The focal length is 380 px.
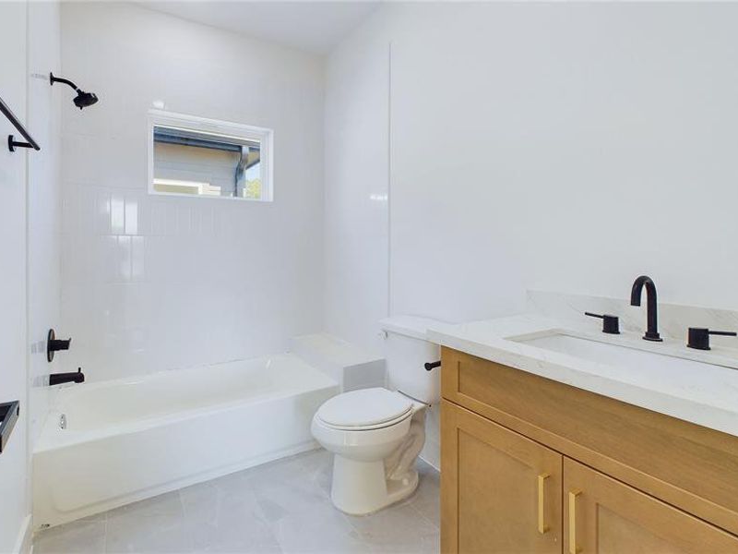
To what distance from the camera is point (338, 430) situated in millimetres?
1671

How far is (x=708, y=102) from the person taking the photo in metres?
1.28

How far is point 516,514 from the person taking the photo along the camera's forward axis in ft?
3.69

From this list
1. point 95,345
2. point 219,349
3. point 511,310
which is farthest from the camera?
point 219,349

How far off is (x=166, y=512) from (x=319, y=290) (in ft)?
5.98

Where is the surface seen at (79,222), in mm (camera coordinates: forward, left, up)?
(2074, 1730, 322)

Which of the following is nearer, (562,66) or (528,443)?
(528,443)

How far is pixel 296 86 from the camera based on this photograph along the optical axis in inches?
115

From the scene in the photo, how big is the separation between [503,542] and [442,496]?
25cm

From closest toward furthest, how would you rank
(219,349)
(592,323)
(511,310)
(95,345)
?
(592,323) < (511,310) < (95,345) < (219,349)

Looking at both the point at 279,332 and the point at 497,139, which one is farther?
the point at 279,332

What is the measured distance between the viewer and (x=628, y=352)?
4.24 feet

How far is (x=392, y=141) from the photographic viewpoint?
2.42 meters

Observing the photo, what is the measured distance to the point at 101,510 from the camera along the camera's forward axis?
162 cm

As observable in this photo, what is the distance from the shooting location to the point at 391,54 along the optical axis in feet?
7.91

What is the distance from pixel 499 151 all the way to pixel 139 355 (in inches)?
93.8

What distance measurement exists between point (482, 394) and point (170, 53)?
2.71m

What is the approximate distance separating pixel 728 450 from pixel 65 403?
2.66 metres

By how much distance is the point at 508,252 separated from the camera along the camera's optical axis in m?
1.81

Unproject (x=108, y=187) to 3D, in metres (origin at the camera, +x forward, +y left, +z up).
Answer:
(2.16, 1.61, 0.55)

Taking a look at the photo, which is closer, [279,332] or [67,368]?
[67,368]

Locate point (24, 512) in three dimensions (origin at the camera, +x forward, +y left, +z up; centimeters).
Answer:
(130, 132, -90)

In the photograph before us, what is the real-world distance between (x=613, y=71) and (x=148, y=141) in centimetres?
243
